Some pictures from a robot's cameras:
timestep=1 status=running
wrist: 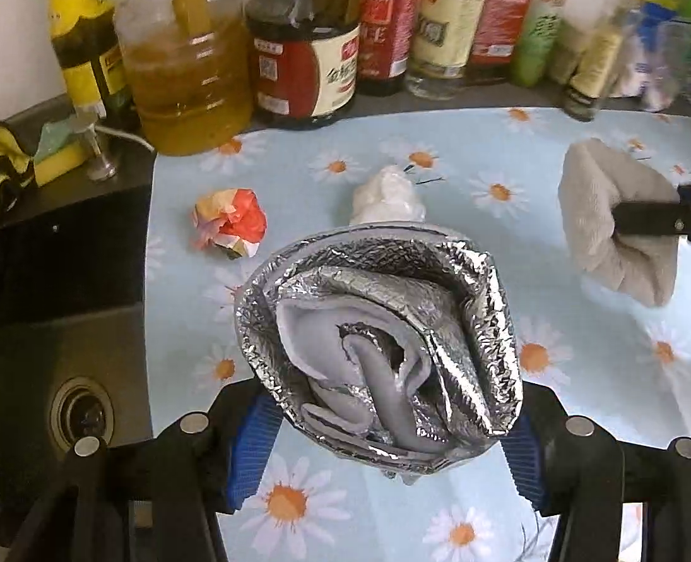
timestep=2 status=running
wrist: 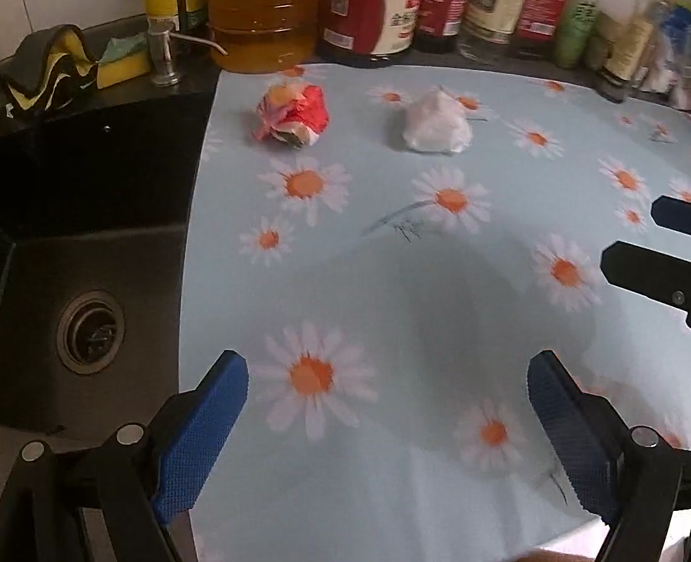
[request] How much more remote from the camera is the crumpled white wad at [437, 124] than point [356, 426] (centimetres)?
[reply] 7.7
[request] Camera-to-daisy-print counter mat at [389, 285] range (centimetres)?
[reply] 23.5
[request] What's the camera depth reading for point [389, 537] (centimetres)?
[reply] 16.5
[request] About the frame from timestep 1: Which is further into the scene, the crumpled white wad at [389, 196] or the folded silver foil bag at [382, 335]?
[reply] crumpled white wad
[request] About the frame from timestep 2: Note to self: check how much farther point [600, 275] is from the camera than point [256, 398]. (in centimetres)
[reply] 4.9
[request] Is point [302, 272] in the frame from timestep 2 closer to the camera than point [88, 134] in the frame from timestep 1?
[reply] yes
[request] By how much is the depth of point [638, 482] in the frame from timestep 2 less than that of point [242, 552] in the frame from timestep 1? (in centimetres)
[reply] 13.0
